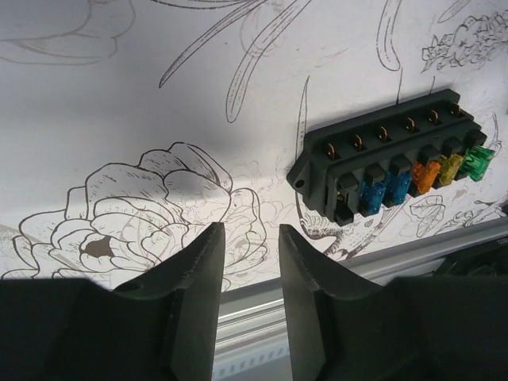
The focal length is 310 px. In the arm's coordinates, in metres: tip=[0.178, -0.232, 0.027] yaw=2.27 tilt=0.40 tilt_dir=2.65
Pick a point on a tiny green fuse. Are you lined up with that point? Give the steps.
Tiny green fuse: pixel (479, 156)
Going straight down, the gripper lands at: (225, 197)
Error right in the image ≈ 0.131 m
Error up in the image ≈ 0.017 m
Image right, in the arm's axes = (cos(yaw), sin(yaw)) = (cos(2.27), sin(2.27)) = (-0.644, 0.765)
Image up, in the arm's axes = (-sin(yaw), cos(yaw)) = (-0.765, -0.644)
Move = error right · image right + error up · image up = 0.131 · (-0.644, 0.765) + 0.017 · (-0.765, -0.644) = (-0.097, 0.089) m
New position = tip + move = (0.178, -0.232) + (-0.097, 0.089) = (0.081, -0.143) m
Distance to move = √((-0.097)² + 0.089²) = 0.132 m
Lined up (within 0.02 m)? 0.132 ≥ 0.02, so no
